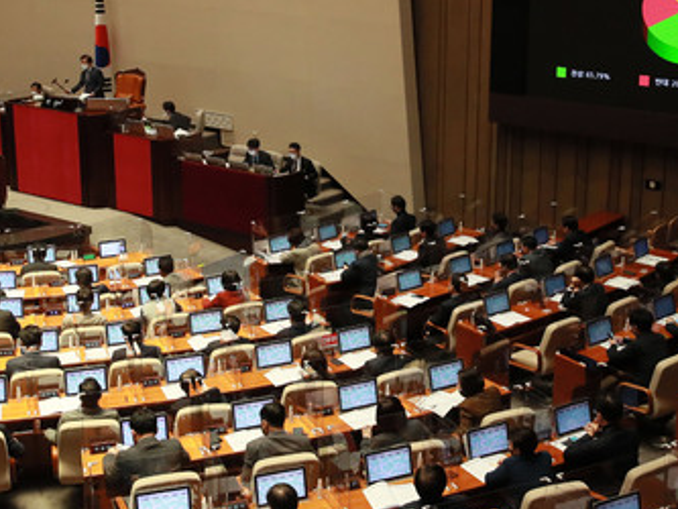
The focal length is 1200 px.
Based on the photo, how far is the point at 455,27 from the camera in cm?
1619

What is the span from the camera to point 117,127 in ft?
58.3

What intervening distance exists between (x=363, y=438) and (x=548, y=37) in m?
7.72

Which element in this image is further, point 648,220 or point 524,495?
point 648,220

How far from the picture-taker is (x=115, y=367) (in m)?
9.88

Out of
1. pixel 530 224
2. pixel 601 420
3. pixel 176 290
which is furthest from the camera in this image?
pixel 530 224

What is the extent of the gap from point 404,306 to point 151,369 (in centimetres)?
310

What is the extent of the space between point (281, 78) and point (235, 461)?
401 inches

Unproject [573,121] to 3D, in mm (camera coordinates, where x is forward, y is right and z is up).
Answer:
(14997, 2938, 1674)

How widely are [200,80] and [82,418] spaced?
10929 millimetres

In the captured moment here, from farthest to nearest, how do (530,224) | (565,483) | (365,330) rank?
(530,224), (365,330), (565,483)

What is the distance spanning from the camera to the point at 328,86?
1745 centimetres

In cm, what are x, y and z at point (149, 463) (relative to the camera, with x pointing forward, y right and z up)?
(804, -126, -138)

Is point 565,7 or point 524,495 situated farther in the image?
point 565,7

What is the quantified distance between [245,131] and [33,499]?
33.0ft

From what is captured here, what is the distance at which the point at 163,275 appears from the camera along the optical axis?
13001mm

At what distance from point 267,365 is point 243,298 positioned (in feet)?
8.28

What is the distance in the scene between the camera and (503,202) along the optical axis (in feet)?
53.7

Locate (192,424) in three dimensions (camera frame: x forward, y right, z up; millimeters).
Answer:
(8978, -1088, -1261)

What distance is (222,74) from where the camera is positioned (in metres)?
18.7

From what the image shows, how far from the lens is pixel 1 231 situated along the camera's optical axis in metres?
16.9

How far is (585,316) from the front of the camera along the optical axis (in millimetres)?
11222

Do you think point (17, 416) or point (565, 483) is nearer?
point (565, 483)
